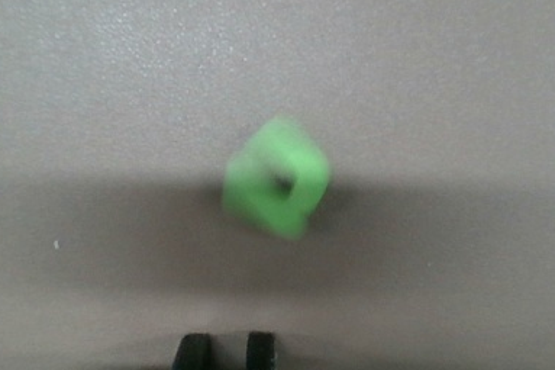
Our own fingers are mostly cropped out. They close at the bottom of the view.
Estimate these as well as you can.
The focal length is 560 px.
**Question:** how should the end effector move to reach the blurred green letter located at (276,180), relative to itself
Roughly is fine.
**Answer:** Shift 14 mm to the right, 56 mm up and 4 mm back.

